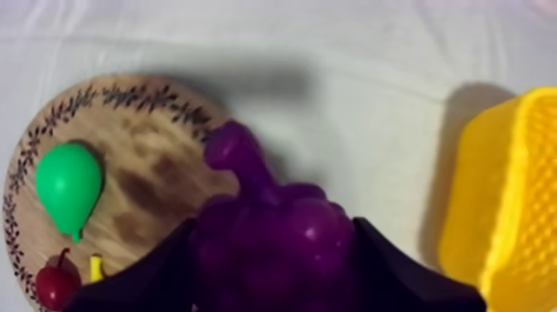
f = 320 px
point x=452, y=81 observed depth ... 0.308 meters
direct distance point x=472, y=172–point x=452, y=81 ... 0.108 meters
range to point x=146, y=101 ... 0.262 meters
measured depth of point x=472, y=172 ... 0.258 meters
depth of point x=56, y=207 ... 0.212 meters
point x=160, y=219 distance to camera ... 0.271 meters
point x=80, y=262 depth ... 0.261 meters
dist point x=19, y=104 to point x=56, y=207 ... 0.141 meters
